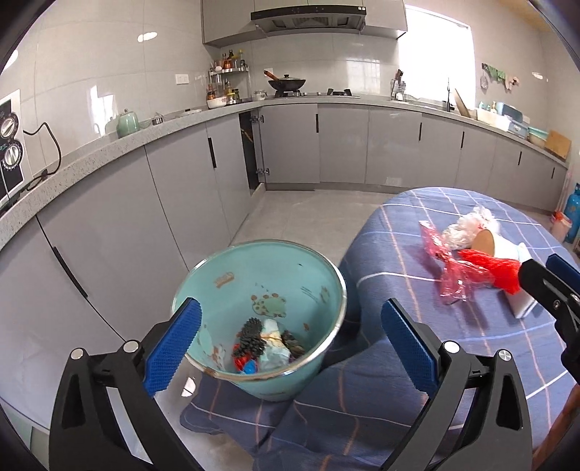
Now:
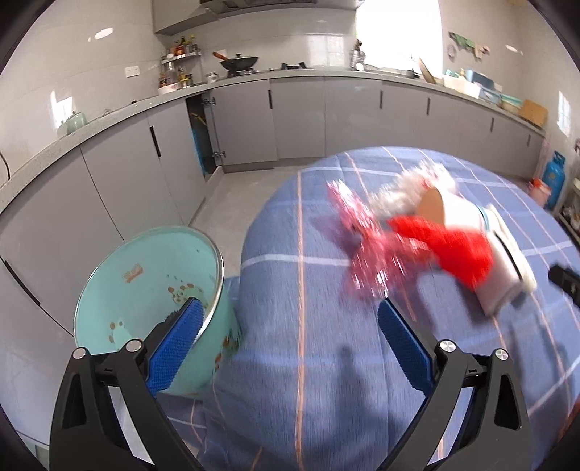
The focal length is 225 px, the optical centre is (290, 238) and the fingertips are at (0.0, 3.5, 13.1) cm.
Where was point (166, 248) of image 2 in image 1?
[265, 259]
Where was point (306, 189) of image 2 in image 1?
[393, 222]
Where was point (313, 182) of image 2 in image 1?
[396, 217]
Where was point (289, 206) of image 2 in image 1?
[385, 235]
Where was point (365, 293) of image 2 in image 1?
[448, 299]
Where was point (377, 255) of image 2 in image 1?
[457, 275]
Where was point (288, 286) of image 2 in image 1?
[403, 293]
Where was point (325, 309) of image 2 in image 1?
[426, 310]
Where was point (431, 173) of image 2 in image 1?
[483, 217]
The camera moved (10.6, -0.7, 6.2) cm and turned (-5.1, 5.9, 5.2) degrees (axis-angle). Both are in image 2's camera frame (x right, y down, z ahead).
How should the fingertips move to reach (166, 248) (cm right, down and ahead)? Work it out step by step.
Same point in image 1: (265, 259)
Lens distortion: too large to triangulate
Depth ≈ 29.6 cm
Right of the camera ≈ -18.4 cm
Down from the camera ≈ 1.5 cm
Offset = (right, down, depth) − fingertips = (-18.4, 1.5, 29.6) − (0.0, 3.5, 13.1) = (-18.4, -2.0, 16.5) cm
Would the fingertips close on that exact spot? no
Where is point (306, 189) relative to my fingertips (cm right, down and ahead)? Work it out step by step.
Same point in image 1: (393, 222)
Lens distortion: too large to triangulate
Depth ≈ 28.8 cm
Right of the camera = (x − centre x) × depth / focal length = (306 − 290) × 28.8 / 225 = 2.0 cm
Down from the camera = (y − centre y) × depth / focal length = (189 − 238) × 28.8 / 225 = -6.3 cm
Offset = (right, down, depth) − fingertips = (2.0, -6.3, 28.8) − (0.0, 3.5, 13.1) = (2.0, -9.8, 15.7) cm
Would the fingertips close on that exact spot? no
